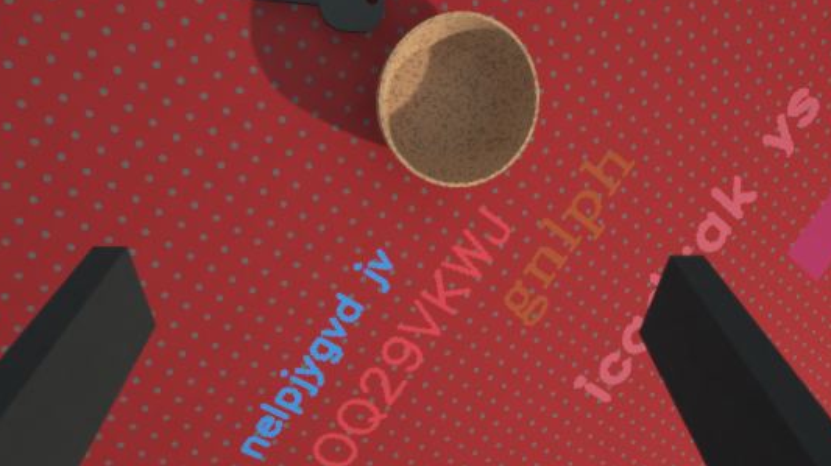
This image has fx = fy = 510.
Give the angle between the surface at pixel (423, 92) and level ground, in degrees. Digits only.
0
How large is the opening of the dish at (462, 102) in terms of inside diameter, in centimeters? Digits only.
5.2
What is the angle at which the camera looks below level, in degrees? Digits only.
68
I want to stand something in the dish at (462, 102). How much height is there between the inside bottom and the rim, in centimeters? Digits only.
2.0
